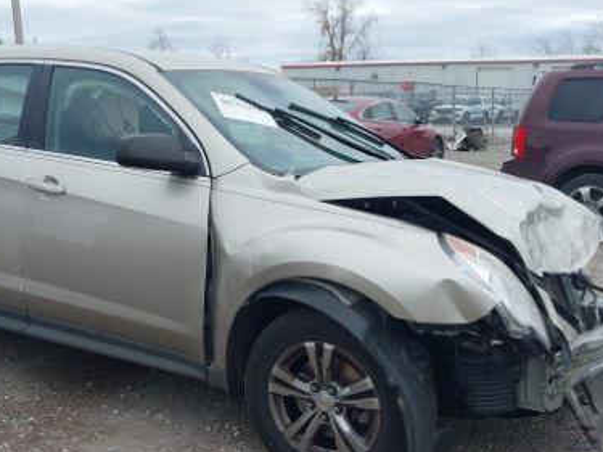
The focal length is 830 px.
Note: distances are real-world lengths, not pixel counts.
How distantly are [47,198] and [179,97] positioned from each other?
0.82 metres

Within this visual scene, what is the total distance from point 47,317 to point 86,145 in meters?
0.90

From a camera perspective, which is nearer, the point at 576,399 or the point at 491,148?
the point at 576,399

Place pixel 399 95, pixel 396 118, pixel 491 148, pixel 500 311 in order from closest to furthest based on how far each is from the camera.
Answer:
pixel 500 311 → pixel 396 118 → pixel 491 148 → pixel 399 95

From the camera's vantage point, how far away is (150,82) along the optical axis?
391cm

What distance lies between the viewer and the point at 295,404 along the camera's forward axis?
11.4 feet

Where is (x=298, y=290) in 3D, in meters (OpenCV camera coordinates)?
(-0.01, 0.26, 3.31)

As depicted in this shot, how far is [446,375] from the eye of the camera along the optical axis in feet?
10.8

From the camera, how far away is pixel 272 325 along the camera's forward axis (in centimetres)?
341

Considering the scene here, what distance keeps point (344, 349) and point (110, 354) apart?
134 centimetres

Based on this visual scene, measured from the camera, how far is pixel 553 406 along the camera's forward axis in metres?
3.22

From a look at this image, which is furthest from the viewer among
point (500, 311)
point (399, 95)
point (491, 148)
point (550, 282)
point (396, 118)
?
point (399, 95)

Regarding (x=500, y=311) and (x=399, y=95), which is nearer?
(x=500, y=311)

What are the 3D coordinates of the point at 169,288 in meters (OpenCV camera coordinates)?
(-0.59, 0.28, 3.66)

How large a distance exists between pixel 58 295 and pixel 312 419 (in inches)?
57.8

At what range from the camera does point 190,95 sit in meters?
3.90

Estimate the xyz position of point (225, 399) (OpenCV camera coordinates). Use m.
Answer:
(-0.39, 0.91, 4.29)

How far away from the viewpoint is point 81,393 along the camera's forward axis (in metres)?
4.30

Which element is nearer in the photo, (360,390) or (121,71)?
(360,390)

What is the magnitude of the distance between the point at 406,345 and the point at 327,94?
1939cm

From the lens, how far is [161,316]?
371cm

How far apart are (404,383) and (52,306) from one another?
6.21 ft

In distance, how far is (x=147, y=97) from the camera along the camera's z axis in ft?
12.8
